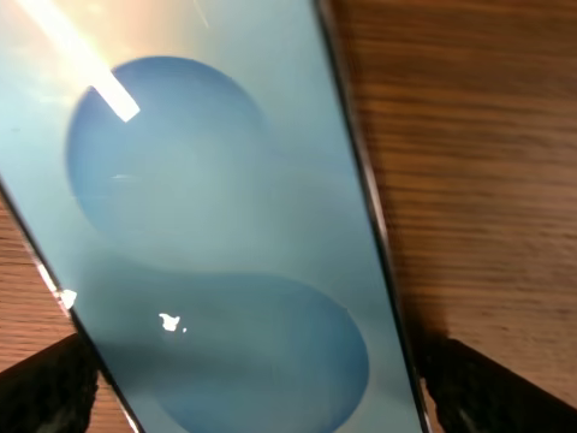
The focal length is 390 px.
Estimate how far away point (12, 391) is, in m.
0.07
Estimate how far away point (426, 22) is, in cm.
6.9
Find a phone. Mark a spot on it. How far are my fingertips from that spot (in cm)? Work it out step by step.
Where the fingertips would meet: pixel (267, 355), depth ≈ 9.5 cm
Phone: pixel (152, 110), depth ≈ 7.5 cm
Ahead = object depth - fingertip depth = 7.5 - 9.5 = -2.0 cm
Right of the fingertips ≈ -2.2 cm
Down from the fingertips ≈ -5.4 cm
Distance = √(ahead² + right² + down²) = √((-2.0)² + (-2.2)² + (-5.4)²) = 6.2 cm
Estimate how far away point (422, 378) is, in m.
0.10
